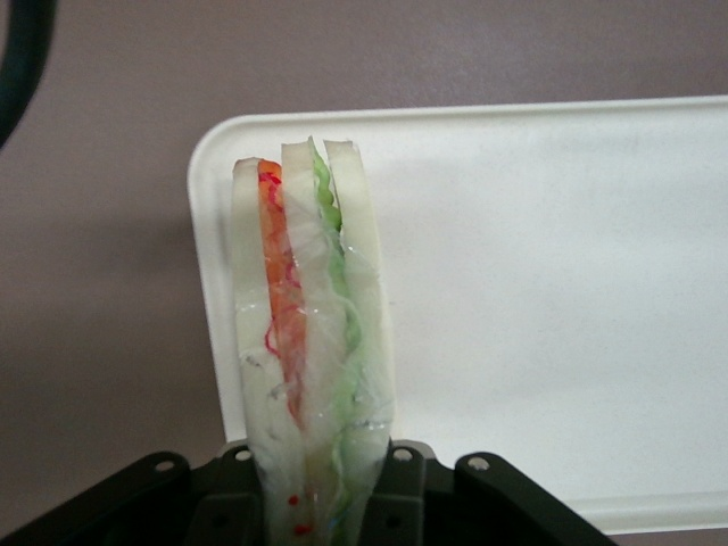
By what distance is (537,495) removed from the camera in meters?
0.10

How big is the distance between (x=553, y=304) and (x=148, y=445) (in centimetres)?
26.0

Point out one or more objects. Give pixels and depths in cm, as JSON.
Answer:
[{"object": "sandwich", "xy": [304, 342], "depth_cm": 11.2}]

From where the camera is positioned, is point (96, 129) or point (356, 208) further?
point (96, 129)

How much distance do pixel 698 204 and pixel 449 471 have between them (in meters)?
0.22

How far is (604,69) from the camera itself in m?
0.22

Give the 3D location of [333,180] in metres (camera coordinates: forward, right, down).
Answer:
(0.130, -0.010, -0.029)

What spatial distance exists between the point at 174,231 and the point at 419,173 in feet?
0.44

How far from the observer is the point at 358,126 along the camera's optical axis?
0.23 m

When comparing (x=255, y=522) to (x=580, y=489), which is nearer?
(x=255, y=522)

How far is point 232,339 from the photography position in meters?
0.25

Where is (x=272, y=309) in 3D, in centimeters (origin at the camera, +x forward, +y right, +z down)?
(11.5, -2.5, 0.8)

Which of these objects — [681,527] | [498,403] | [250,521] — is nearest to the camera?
[250,521]

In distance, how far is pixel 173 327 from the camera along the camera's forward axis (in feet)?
0.83

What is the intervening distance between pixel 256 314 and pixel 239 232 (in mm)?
25

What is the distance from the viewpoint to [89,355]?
25.6 centimetres

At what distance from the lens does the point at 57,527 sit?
0.295 feet

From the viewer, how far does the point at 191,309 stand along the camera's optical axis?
25.0 centimetres
